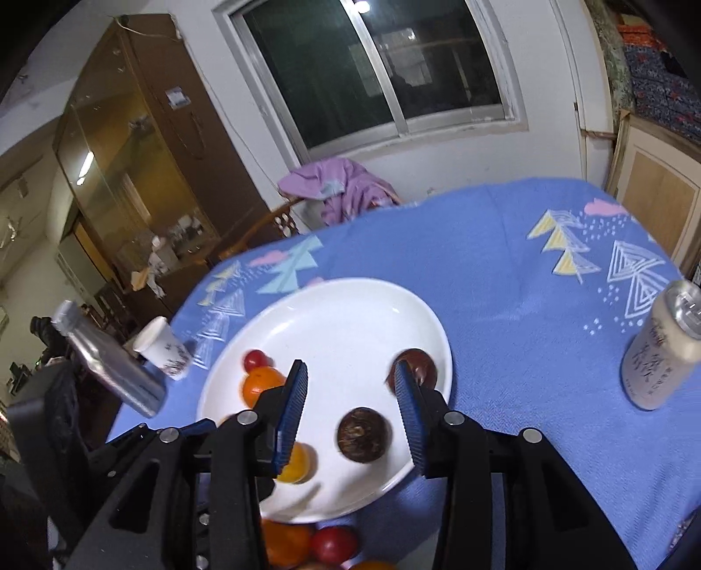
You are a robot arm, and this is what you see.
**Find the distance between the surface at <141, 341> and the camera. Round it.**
about 0.32 m

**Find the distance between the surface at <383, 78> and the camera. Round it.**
about 0.92 m

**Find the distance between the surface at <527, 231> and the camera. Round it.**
about 0.30 m

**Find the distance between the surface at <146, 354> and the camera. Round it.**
about 0.31 m

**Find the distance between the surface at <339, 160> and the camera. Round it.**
about 0.92 m

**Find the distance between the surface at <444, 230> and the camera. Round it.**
about 0.37 m

